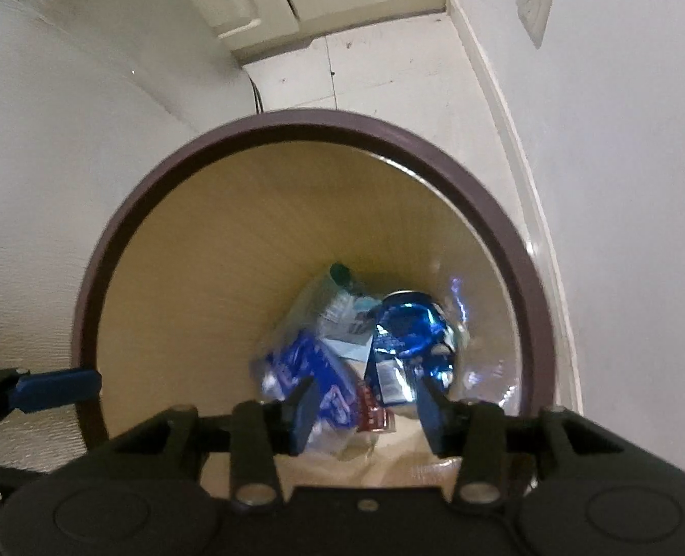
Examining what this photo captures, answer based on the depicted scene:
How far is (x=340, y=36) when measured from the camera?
803 mm

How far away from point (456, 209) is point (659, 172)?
25.1cm

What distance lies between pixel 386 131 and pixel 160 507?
146mm

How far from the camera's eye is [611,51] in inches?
9.69

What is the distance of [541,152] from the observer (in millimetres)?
513

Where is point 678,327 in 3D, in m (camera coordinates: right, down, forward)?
(0.305, 0.043, 0.244)

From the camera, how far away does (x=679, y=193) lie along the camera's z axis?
0.21 m

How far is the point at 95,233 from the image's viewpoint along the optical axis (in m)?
0.34

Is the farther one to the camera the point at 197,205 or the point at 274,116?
the point at 197,205

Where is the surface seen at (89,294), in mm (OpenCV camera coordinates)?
(-142, 8, 178)

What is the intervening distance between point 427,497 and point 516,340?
110 millimetres

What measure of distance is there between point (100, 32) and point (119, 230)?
38.7cm

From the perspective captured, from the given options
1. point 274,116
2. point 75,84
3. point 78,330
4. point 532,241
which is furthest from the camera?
point 532,241

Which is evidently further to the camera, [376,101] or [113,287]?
[376,101]

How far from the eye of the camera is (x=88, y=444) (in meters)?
0.16

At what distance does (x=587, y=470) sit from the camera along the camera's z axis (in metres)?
0.05

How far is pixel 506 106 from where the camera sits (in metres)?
0.61

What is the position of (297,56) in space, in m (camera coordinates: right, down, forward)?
(-0.120, -0.545, 0.820)

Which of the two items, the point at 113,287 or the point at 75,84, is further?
the point at 75,84

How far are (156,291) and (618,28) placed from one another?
43.1cm

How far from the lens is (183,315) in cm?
24.2

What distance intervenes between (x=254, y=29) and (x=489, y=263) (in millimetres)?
867

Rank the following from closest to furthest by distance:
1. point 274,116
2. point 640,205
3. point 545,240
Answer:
point 274,116
point 640,205
point 545,240
